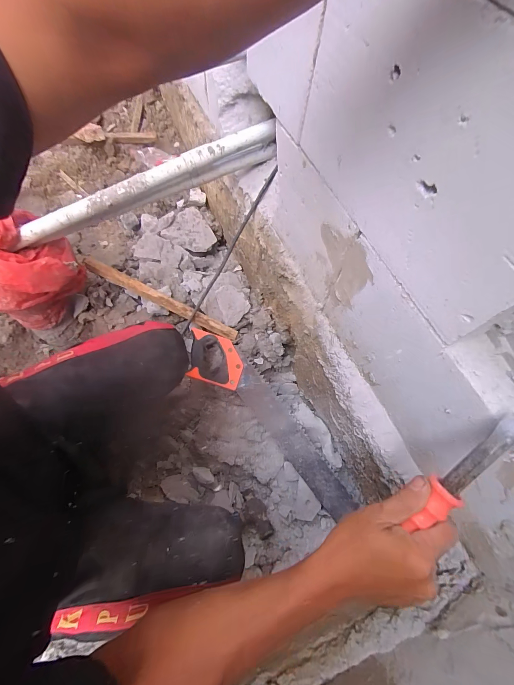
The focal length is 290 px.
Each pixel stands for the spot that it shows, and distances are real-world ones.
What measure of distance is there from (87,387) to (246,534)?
17.61 inches

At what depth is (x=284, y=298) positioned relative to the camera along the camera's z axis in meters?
0.631

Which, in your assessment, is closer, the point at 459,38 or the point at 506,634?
the point at 459,38

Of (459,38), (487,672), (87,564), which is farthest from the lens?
(87,564)

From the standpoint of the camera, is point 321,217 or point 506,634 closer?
point 506,634

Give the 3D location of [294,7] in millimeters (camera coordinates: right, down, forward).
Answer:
(23, -203, 178)

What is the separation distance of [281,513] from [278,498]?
28 mm

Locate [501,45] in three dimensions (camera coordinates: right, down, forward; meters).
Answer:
(0.157, -0.191, 0.189)

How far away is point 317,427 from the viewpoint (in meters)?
0.647

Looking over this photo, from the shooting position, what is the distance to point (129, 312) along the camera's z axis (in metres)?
0.741

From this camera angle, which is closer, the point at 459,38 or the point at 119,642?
the point at 459,38

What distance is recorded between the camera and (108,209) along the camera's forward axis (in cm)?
56.7

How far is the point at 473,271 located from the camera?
0.836ft

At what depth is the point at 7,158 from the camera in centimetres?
18.6

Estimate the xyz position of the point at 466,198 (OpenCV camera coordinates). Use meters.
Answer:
(0.173, -0.119, 0.242)

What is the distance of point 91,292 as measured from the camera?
0.700m

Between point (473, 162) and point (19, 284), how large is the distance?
64.9cm

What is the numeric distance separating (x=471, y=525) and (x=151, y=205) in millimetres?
1015

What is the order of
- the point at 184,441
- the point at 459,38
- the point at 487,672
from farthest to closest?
the point at 184,441, the point at 487,672, the point at 459,38

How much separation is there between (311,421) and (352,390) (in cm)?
19.1

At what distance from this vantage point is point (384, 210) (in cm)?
32.9

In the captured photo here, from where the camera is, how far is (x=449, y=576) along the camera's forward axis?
39.8cm

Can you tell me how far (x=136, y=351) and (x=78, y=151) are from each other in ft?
3.209
